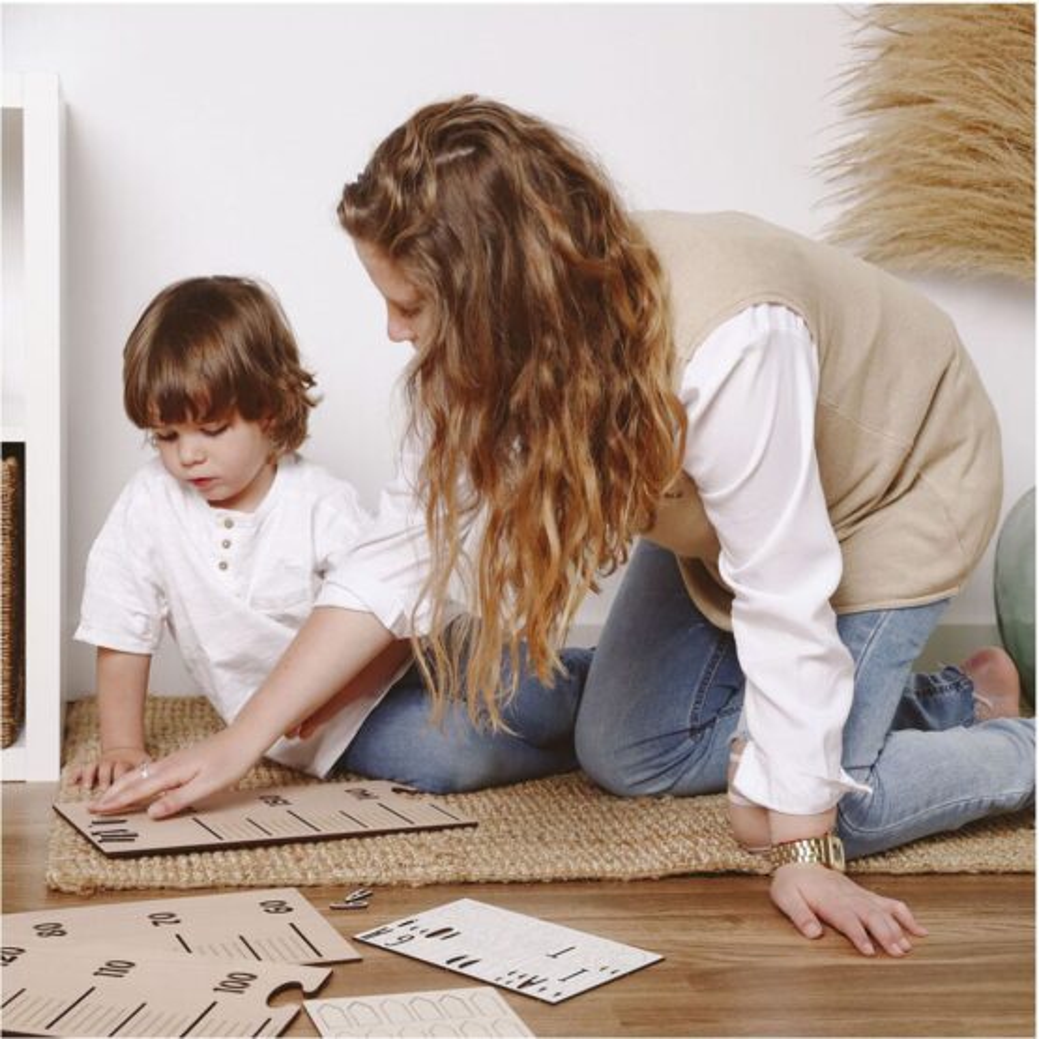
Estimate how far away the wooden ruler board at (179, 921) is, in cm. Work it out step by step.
Endpoints: (0, 926), (335, 928)
Actual size ≈ 23.4 cm
Apparent size = √((335 - 0)² + (928 - 926)²) = 335 px
Focal length ≈ 1490 px
Depth = focal length · actual size / apparent size = 1490 · 23.4 / 335 = 104.1 cm
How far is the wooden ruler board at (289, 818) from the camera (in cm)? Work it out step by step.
Endpoints: (72, 828), (456, 807)
Actual size ≈ 33.6 cm
Apparent size = √((456 - 72)² + (828 - 807)²) = 385 px
Depth = focal length · actual size / apparent size = 1490 · 33.6 / 385 = 130.0 cm
